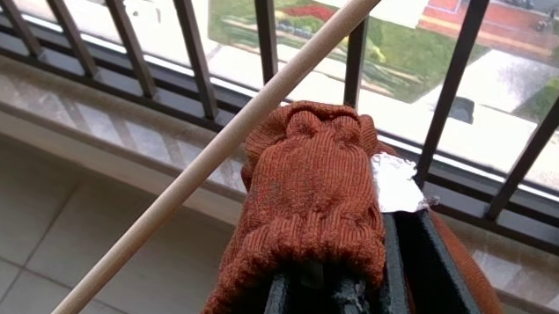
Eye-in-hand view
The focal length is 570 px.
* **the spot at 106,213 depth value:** 108.0 cm
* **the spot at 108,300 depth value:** 102.0 cm
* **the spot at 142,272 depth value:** 103.3 cm
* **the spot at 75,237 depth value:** 107.0 cm
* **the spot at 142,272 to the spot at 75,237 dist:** 14.9 cm
